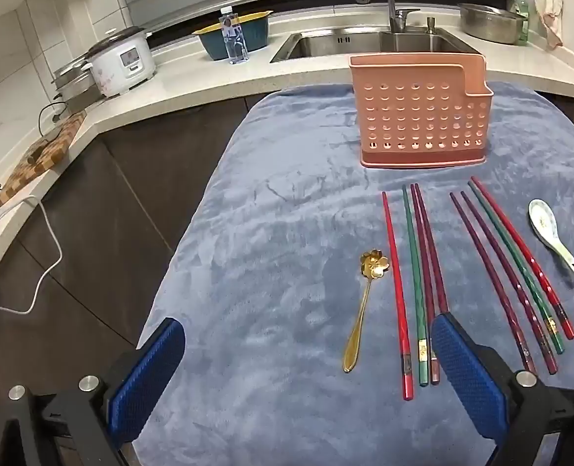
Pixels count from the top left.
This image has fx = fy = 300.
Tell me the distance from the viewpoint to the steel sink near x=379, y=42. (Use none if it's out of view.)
90.9 cm
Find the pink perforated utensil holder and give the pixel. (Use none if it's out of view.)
x=421, y=116
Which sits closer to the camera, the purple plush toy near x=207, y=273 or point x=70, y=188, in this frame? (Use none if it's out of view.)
none
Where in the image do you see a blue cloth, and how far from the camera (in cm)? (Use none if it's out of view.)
x=280, y=254, 32.3 cm
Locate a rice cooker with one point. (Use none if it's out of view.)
x=120, y=62
